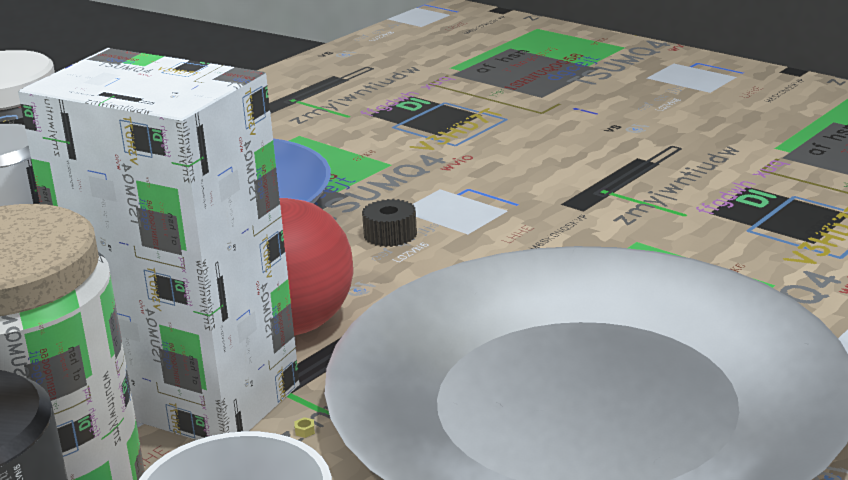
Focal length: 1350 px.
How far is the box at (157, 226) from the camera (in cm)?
67.3
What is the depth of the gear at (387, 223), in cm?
85.7
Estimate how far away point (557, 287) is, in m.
0.772
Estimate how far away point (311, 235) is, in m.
0.728
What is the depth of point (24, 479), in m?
0.497
